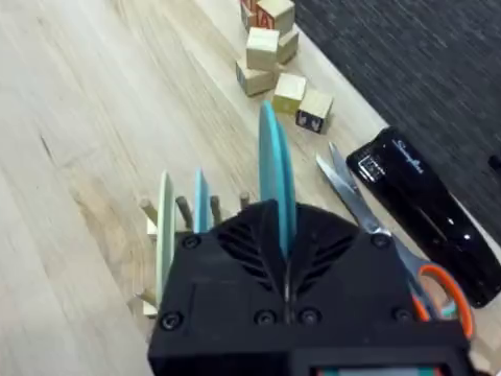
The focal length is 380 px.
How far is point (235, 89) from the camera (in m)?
0.431
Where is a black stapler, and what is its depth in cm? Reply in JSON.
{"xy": [388, 165], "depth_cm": 34.7}
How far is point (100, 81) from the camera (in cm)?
42.2
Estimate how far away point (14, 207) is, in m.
0.356
